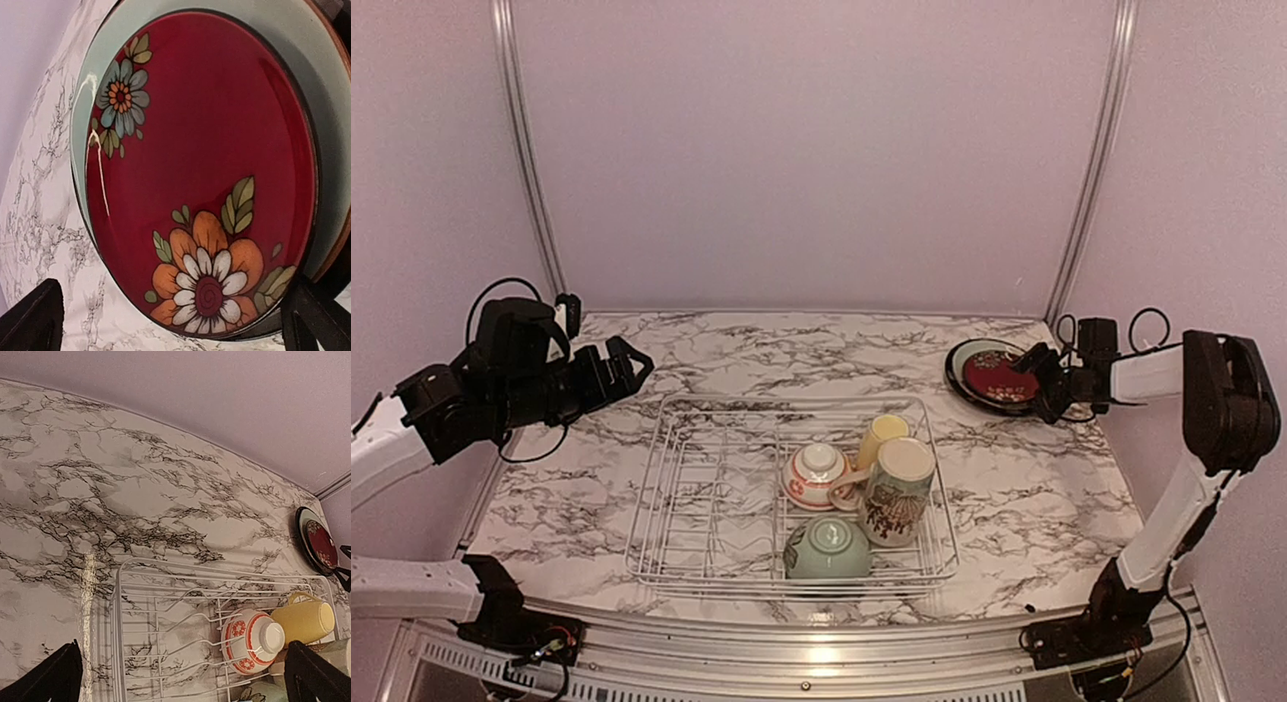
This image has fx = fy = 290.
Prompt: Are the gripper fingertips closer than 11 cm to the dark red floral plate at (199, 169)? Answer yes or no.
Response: yes

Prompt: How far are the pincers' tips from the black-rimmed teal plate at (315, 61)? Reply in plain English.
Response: 9.9 cm, roughly.

